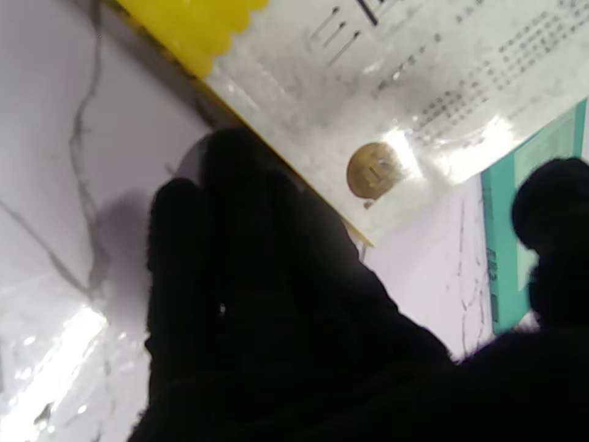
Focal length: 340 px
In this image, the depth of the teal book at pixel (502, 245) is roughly 9.5 in.
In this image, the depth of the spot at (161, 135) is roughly 4.2 in.
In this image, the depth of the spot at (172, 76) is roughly 4.1 in.
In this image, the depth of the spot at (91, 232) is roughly 3.9 in.
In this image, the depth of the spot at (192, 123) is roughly 4.4 in.
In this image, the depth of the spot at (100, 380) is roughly 4.2 in.
